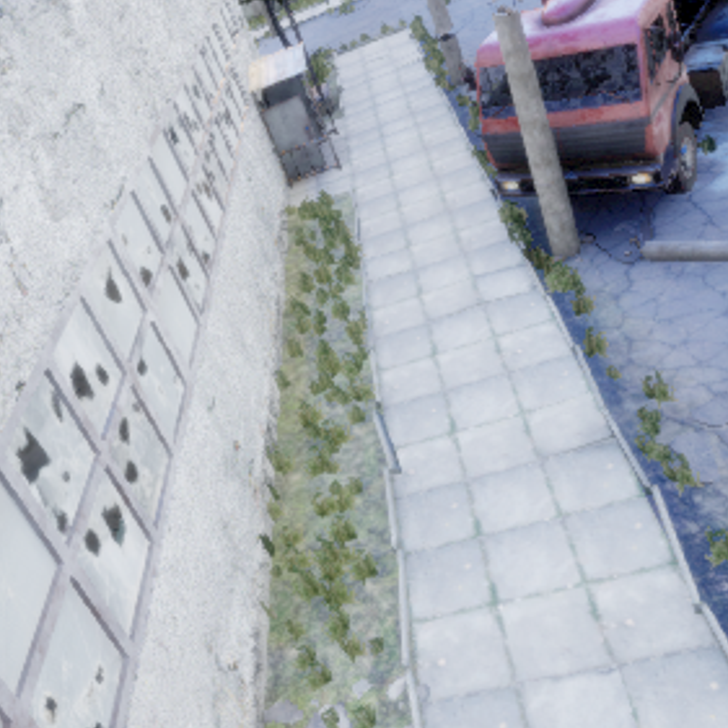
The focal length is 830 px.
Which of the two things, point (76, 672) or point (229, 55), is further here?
point (229, 55)

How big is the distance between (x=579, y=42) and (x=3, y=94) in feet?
31.6

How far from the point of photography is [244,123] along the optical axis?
19197 millimetres

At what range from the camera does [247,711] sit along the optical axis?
373 inches

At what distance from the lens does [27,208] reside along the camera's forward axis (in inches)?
291

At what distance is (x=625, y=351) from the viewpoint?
42.2 ft

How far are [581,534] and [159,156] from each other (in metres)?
20.2

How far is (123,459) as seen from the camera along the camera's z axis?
14.6 meters

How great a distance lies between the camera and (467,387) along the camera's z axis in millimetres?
13333

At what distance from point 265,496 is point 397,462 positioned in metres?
1.96

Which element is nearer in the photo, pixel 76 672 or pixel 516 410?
pixel 76 672

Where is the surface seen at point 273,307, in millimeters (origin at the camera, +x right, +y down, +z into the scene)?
(-1860, -1200, 16291)

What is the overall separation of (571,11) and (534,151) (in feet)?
8.06

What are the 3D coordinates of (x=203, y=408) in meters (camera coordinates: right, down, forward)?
(-2.13, 0.52, 10.72)

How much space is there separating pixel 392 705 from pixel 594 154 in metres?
9.25

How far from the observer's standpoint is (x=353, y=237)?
18.8 meters

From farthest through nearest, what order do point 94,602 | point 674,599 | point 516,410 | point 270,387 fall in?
point 270,387
point 516,410
point 674,599
point 94,602

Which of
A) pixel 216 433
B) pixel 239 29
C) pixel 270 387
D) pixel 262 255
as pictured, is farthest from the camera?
pixel 239 29

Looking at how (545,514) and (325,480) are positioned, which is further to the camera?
(325,480)

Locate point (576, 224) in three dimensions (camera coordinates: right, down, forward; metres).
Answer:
(3.86, -2.72, 15.93)

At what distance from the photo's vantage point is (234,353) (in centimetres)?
1277

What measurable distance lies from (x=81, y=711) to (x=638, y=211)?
478 inches

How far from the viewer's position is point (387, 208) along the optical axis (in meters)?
19.4
